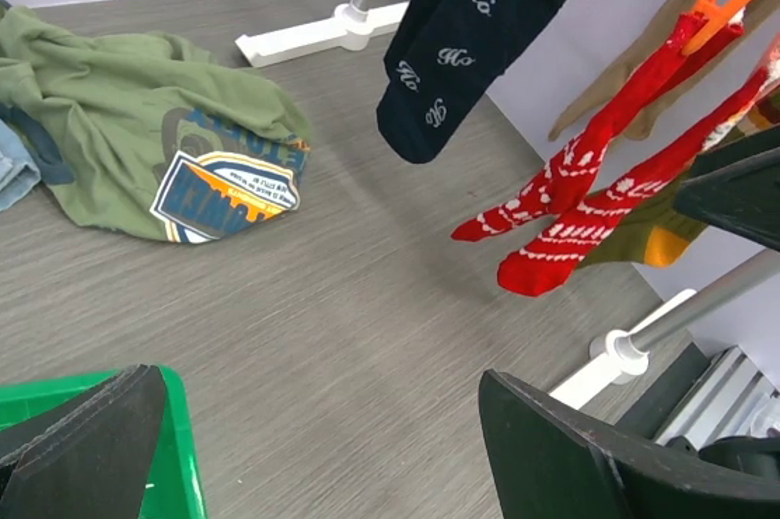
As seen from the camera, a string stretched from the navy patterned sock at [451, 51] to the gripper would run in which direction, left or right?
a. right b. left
b
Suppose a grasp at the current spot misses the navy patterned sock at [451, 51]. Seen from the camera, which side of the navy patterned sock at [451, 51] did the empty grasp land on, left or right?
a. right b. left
b
